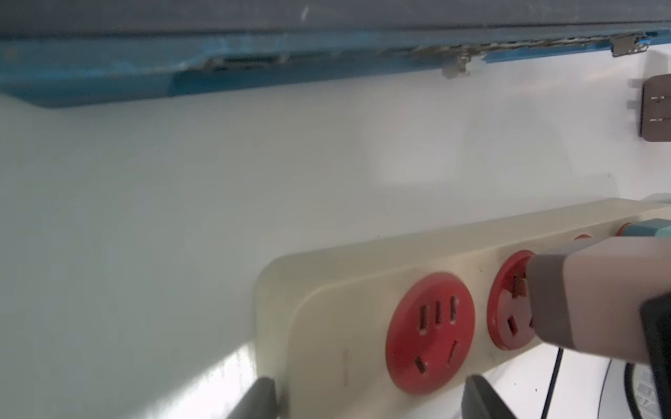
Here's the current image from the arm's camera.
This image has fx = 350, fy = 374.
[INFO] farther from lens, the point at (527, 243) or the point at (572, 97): The point at (572, 97)
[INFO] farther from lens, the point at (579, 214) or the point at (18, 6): The point at (579, 214)
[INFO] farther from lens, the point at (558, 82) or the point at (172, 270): The point at (558, 82)
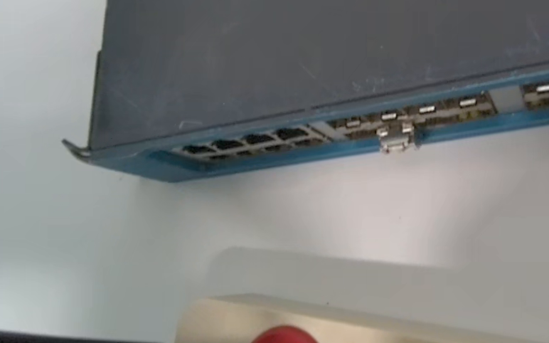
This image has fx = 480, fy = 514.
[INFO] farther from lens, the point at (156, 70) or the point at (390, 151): The point at (156, 70)
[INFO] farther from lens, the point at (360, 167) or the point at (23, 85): The point at (23, 85)
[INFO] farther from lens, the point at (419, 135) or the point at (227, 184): The point at (227, 184)
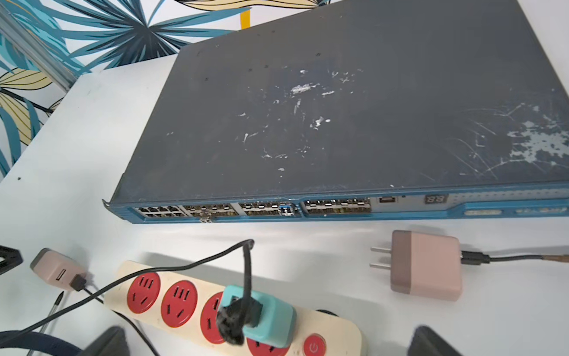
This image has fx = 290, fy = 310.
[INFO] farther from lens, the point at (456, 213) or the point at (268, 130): The point at (268, 130)
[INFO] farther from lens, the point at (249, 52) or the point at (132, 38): The point at (132, 38)
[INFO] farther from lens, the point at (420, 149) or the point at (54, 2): The point at (54, 2)
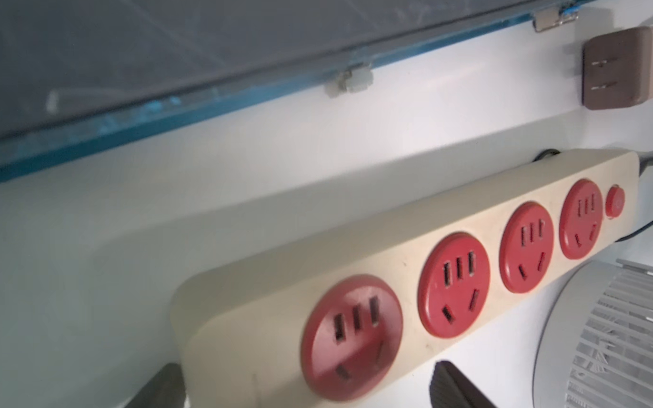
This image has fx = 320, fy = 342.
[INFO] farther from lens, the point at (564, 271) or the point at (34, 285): The point at (564, 271)
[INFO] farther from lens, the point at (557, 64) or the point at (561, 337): The point at (561, 337)
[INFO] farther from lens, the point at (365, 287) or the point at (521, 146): The point at (521, 146)
